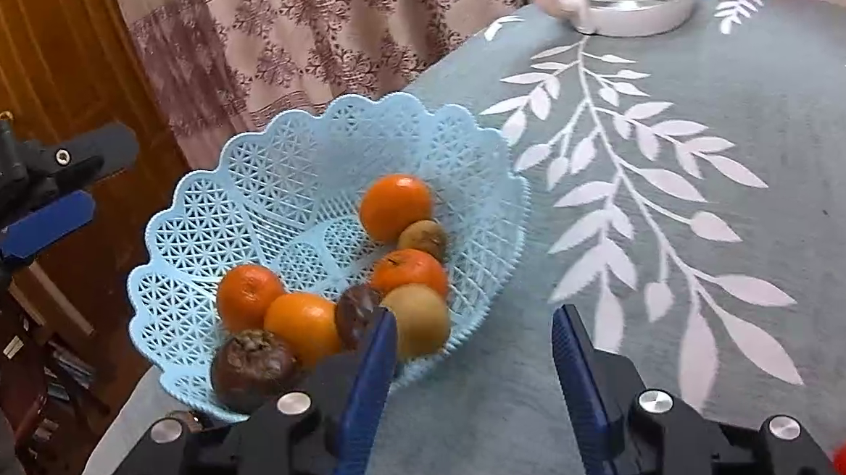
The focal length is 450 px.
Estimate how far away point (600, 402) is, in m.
0.08
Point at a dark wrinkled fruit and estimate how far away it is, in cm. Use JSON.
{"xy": [254, 365], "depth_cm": 14.5}
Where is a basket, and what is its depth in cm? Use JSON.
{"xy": [279, 201], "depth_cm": 27.8}
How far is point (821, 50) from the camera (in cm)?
30.4
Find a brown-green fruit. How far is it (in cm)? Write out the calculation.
Location: (420, 309)
Edges: (408, 285), (430, 354)
Size in pixels = sqrt((430 - 408)^2 + (354 - 285)^2) = 72 px
Real size: about 2.9 cm
Distance = focal length * real size / size in pixels = 450 * 2.9 / 72 = 18.1 cm
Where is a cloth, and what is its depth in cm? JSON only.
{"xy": [839, 253], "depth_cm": 17.5}
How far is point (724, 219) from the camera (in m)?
0.21
